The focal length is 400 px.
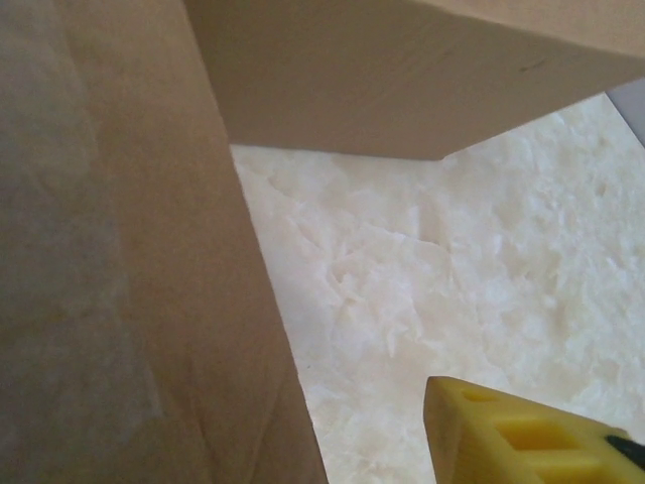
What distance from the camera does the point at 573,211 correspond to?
37.3cm

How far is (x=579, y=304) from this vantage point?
0.372 m

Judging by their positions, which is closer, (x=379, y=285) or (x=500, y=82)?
(x=500, y=82)

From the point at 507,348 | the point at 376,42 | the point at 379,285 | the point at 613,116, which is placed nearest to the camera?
the point at 376,42

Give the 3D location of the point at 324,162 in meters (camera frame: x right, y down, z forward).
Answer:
(0.001, -0.059, 0.280)

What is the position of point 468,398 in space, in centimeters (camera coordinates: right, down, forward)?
(2.9, 3.1, 7.9)

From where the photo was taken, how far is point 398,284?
29.9 cm

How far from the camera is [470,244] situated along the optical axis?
1.067ft

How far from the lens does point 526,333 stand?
345 mm

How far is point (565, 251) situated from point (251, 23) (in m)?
0.358

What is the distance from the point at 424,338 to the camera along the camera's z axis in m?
0.306

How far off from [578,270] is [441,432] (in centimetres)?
36.3

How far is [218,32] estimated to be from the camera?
4.87 inches

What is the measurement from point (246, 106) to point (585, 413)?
40.4 centimetres

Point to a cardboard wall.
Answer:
(121, 252)

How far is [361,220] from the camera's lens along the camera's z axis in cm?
28.9

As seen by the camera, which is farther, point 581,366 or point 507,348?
point 581,366

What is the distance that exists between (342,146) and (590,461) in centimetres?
22.9
